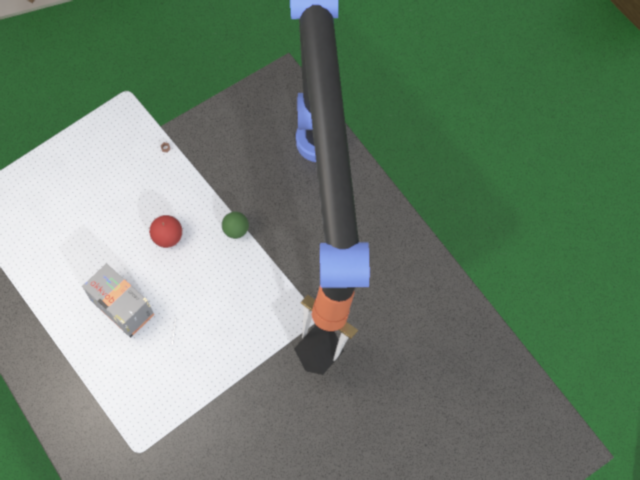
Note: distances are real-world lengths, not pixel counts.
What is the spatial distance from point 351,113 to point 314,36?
4.887 ft

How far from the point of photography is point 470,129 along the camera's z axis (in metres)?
3.231

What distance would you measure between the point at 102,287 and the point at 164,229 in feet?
0.571

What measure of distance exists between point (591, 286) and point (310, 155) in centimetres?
118.3

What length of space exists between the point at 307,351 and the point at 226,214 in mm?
368

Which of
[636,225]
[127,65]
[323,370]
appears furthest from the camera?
[127,65]

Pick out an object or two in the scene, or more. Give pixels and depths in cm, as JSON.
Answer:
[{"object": "block", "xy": [318, 350], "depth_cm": 194.6}, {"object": "ball", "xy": [235, 225], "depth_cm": 211.1}]

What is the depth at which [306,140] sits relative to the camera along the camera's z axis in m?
2.212

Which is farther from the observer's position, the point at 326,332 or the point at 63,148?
the point at 63,148

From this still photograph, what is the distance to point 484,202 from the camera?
3.127 metres

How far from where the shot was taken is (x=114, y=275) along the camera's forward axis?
2.041 metres

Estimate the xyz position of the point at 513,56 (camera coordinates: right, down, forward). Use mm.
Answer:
(622, -590, 3338)

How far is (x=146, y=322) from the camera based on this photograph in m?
2.084

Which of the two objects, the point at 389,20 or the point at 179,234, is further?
the point at 389,20

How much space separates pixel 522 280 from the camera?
3.022 m

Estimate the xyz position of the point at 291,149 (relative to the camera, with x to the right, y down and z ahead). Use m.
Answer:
(-0.062, -0.195, 2.244)

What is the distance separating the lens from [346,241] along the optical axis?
1734mm

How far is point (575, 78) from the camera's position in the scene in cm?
330.1
